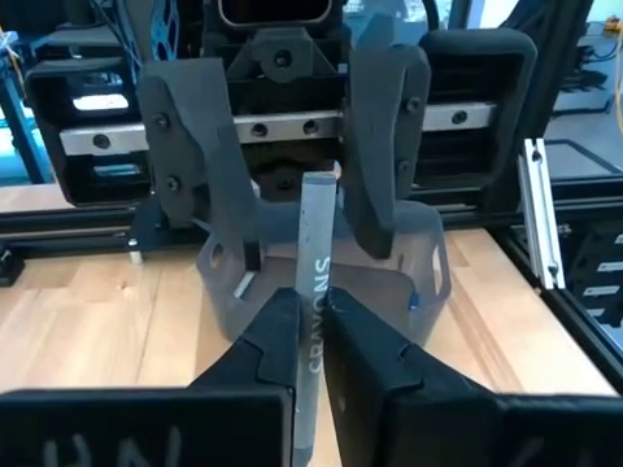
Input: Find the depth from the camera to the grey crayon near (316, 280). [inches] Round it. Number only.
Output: 4
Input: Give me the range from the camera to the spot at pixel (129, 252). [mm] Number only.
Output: 438
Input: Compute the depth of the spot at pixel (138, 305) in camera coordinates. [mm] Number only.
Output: 400
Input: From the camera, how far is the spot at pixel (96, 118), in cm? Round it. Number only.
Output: 16
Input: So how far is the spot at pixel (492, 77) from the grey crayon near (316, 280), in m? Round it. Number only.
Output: 0.13
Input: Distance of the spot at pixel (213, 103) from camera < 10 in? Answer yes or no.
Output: Yes.
